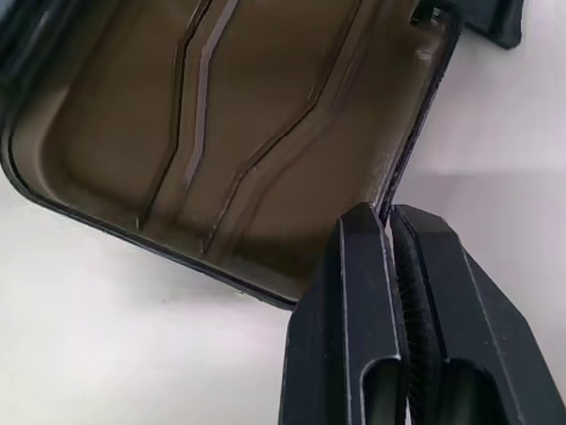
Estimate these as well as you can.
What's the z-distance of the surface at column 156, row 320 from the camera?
About 11.0cm
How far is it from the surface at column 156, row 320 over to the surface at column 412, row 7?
About 9.2cm
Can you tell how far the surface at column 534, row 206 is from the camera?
About 11.6cm
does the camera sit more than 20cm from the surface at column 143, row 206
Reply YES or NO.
NO
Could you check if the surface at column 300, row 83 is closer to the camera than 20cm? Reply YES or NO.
YES
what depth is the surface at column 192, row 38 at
About 11.0cm
